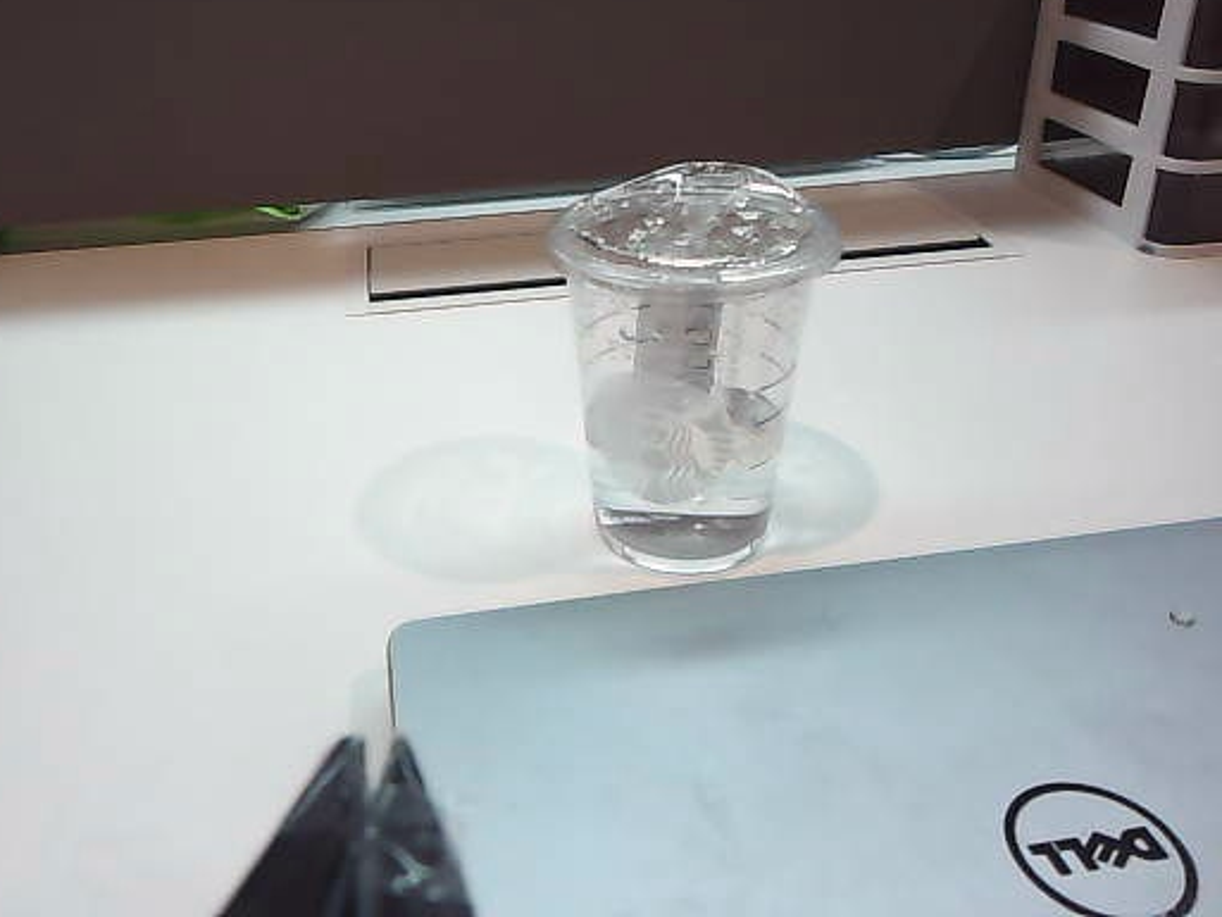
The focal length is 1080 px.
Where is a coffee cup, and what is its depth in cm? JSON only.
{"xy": [691, 370], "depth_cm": 34.1}
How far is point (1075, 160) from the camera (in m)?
0.69
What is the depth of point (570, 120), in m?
0.72
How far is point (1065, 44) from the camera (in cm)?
68.8
